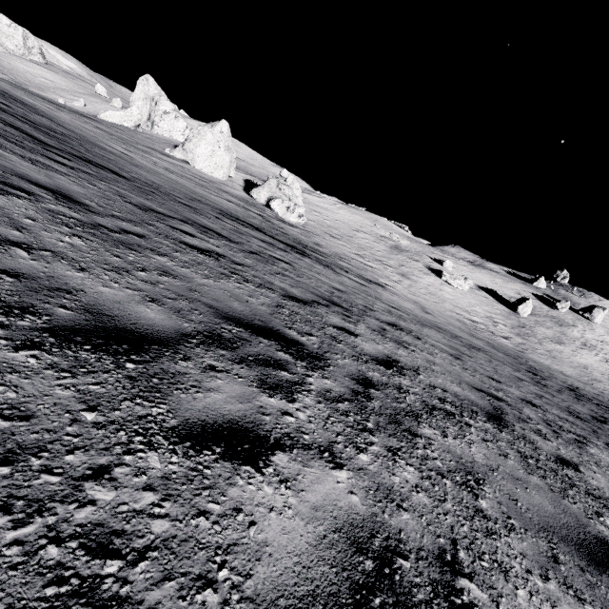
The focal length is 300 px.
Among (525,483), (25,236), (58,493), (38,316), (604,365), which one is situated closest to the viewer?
(58,493)

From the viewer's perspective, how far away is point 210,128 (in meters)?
26.2

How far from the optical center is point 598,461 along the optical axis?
5.90 meters

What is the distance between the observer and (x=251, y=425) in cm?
208

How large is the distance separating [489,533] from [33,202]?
19.3ft

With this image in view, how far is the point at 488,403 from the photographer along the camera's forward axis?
5.97 meters

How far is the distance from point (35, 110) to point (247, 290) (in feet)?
55.9

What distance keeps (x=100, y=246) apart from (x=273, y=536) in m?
3.62

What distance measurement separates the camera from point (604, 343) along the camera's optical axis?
38.2 metres

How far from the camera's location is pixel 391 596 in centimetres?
147

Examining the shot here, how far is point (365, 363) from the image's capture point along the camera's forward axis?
4.57 m

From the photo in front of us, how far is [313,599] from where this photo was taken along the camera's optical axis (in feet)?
4.23

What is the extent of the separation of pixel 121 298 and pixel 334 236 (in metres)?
28.8

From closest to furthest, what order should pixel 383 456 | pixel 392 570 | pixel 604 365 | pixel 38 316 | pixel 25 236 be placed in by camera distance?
pixel 392 570 → pixel 38 316 → pixel 383 456 → pixel 25 236 → pixel 604 365

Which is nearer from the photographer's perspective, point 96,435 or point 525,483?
point 96,435

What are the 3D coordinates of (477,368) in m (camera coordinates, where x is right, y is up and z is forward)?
(5.17, -1.92, 9.12)

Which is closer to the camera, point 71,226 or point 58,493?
point 58,493

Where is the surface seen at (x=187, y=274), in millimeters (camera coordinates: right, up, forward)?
(-1646, 423, 4301)

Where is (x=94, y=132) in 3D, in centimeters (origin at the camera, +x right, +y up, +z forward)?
(-1253, 1026, 1819)

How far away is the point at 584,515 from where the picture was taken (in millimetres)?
3438

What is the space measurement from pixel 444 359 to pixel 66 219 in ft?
27.3

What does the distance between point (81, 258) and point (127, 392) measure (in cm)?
205

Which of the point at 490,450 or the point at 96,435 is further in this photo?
the point at 490,450
